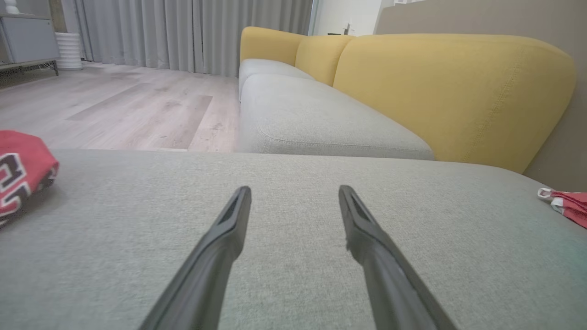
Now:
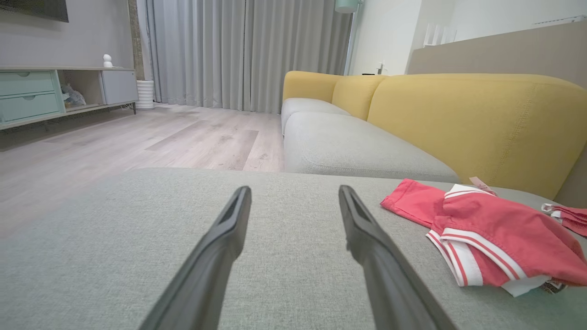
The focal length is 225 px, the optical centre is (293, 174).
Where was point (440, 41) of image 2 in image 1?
[412, 0]
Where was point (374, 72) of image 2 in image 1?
[340, 32]
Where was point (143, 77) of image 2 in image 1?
[64, 28]
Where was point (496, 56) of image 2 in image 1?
[472, 17]
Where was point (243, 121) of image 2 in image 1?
[195, 85]
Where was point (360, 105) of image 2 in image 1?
[325, 68]
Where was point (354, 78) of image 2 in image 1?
[319, 38]
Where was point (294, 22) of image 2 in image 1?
out of view
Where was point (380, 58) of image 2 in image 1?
[347, 16]
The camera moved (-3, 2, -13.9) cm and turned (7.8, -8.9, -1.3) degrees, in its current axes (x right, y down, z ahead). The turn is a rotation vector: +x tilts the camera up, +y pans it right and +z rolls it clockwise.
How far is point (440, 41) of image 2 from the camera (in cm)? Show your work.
In image 1: (412, 0)
Lens distortion: too large to triangulate
Depth by eye ~ 164.4 cm
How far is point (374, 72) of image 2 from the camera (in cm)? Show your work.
In image 1: (340, 32)
Lens distortion: small
Without the rotation = (340, 32) rotated by (-7.8, 8.9, 1.3) degrees = (376, 68)
Shift in y = 68 - 72 = -4 px, too small to triangulate
Depth by eye ~ 235.7 cm
